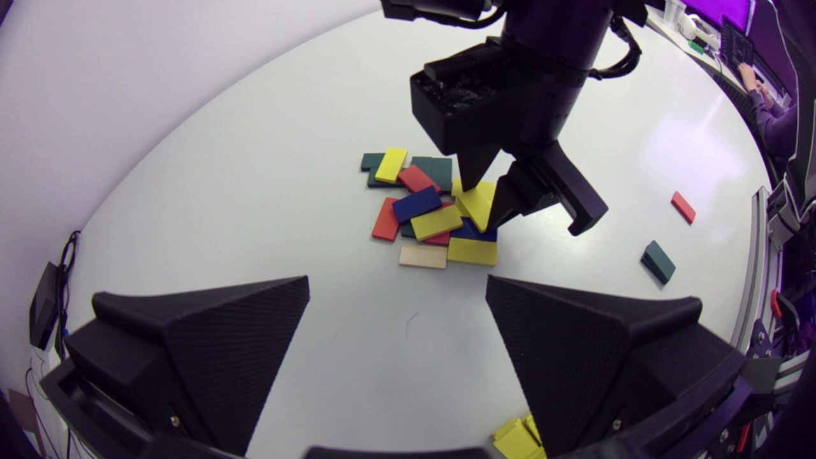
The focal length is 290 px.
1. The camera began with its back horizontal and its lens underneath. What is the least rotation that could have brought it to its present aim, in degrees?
approximately 28 degrees
